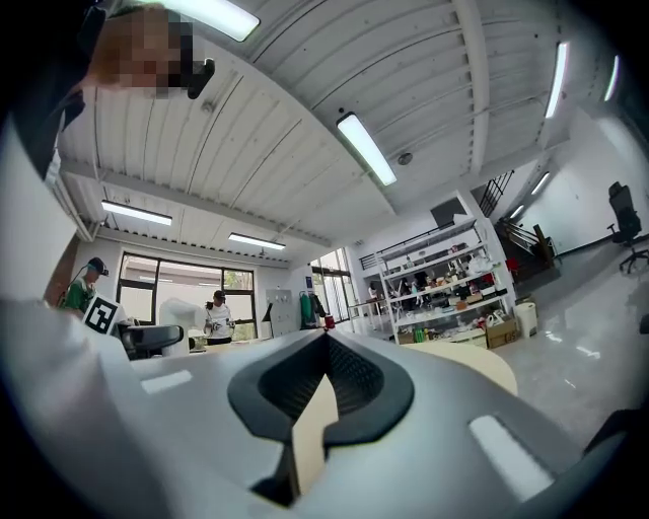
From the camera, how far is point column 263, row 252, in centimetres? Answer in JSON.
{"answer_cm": 311}
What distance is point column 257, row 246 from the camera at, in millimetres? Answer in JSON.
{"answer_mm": 3553}
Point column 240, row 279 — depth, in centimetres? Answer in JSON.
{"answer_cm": 383}
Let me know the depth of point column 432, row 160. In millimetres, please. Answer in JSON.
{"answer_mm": 1917}
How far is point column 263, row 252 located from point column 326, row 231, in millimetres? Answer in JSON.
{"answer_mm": 1491}
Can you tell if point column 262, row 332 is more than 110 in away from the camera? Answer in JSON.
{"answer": true}
